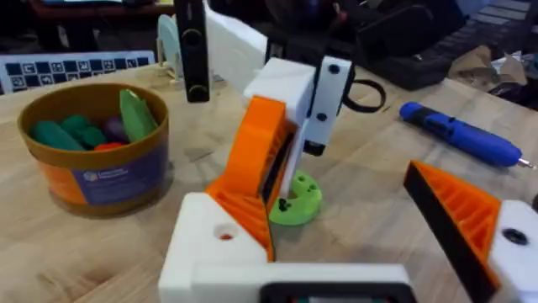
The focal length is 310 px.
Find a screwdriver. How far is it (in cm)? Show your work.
Pixel: (458, 133)
Endpoints: (454, 146), (465, 122)
Span in the image = √((465 − 454)² + (146 − 122)²) = 26 px
Actual span ≈ 4.6 cm
Distance from the camera = focal length × actual span ÷ span in the image = 310 × 4.6 ÷ 26 = 54.8 cm
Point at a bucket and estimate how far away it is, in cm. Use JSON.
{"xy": [93, 160], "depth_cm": 27.6}
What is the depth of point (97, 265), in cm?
29.1
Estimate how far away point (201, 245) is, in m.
0.102
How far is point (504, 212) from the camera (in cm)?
11.9
